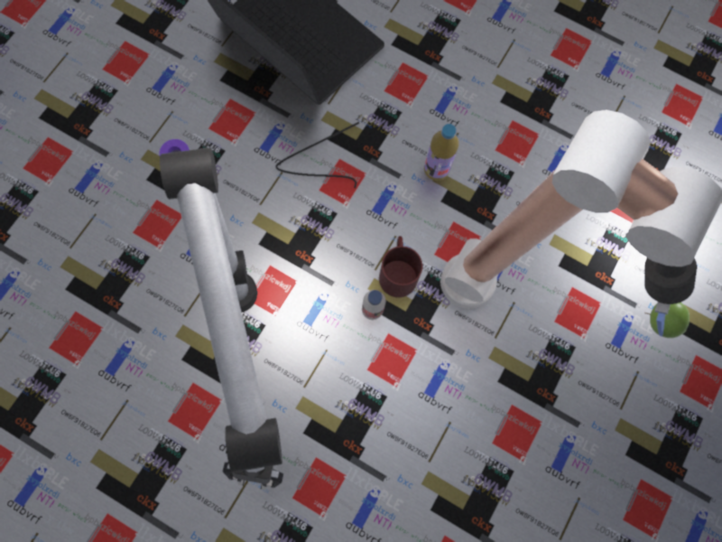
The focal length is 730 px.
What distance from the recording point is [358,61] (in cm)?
180.8

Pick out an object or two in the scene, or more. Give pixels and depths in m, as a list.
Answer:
- laptop [304, 37]: 1.821 m
- bottle [441, 153]: 1.604 m
- mug [400, 270]: 1.663 m

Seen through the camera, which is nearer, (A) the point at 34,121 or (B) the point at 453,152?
(B) the point at 453,152

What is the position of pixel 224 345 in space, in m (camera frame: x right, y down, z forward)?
(-0.198, 0.108, 1.065)

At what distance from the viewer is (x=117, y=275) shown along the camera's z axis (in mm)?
1638

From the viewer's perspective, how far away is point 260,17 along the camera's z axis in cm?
183.3

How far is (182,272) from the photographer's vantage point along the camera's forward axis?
164.6 centimetres

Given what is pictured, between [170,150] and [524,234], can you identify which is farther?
[170,150]

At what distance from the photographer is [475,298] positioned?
1568 millimetres

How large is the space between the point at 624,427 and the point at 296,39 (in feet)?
3.902

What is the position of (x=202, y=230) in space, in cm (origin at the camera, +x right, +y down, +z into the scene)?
(-23.1, -5.9, 107.3)

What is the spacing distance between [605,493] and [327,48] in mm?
1209

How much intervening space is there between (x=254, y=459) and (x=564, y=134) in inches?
45.21

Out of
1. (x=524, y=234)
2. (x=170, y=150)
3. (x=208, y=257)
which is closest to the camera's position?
(x=208, y=257)

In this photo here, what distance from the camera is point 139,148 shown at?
1.730 metres

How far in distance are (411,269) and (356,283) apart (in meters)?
0.127

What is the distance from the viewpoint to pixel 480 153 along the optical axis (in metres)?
1.762

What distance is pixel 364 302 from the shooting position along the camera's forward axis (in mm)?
1561
